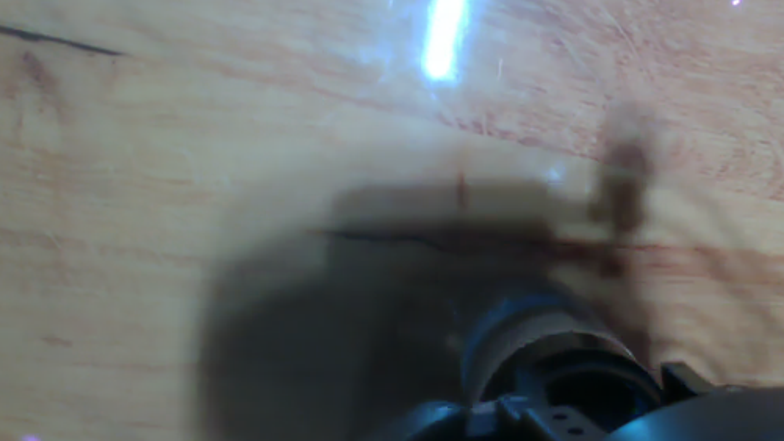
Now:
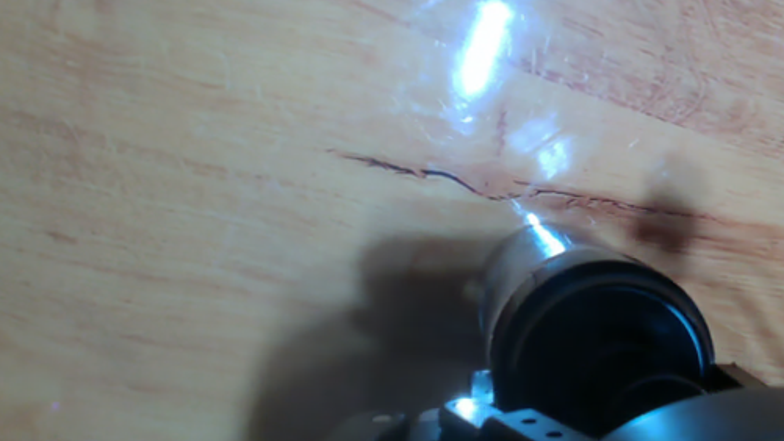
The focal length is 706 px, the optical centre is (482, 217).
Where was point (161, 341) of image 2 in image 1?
[166, 423]
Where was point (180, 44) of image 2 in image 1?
[145, 147]
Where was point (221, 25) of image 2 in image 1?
[182, 124]
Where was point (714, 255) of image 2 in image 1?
[667, 280]
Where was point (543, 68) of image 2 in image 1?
[494, 128]
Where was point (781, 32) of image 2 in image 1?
[711, 70]
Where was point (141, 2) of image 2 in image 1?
[101, 111]
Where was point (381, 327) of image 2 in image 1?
[370, 384]
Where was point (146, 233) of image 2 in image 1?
[137, 327]
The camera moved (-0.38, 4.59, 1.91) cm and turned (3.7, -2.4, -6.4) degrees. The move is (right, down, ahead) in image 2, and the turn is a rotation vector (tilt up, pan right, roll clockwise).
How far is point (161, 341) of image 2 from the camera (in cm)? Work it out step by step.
In image 1: (166, 423)
Lens distortion: small
Corrected for the turn = (166, 423) rotated by (-3.7, 2.4, 6.4) degrees = (172, 434)
Parallax in y = 434 - 341 = 93 px
Pixels from centre = 434 - 217 = 217 px
Depth = (focal length * move down - pixels from centre * move ahead) / parallax = (706 * 4.59 - 217 * 1.91) / 93 = (3240.54 - 414.47) / 93 = 2826.07 / 93 = 30.4 cm
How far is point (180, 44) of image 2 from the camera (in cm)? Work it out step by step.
In image 1: (145, 147)
Lens distortion: small
Corrected for the turn = (145, 147) rotated by (-3.7, 2.4, 6.4) degrees = (189, 159)
Parallax in y = 159 - 44 = 115 px
Pixels from centre = 159 - 217 = -58 px
Depth = (focal length * move down - pixels from centre * move ahead) / parallax = (706 * 4.59 - (-58) * 1.91) / 115 = (3240.54 - (-110.78)) / 115 = 3351.32 / 115 = 29.1 cm
